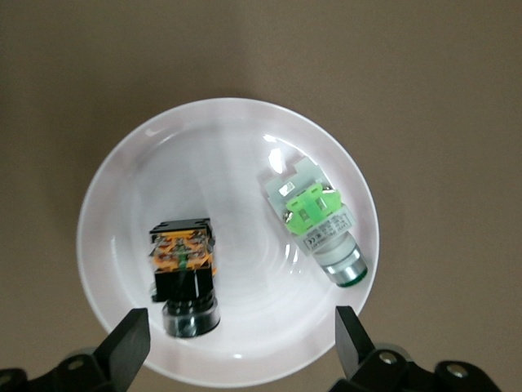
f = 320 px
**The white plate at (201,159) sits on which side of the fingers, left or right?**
left

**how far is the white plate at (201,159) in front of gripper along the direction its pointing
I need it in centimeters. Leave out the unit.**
4.4

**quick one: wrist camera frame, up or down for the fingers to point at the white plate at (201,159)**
up

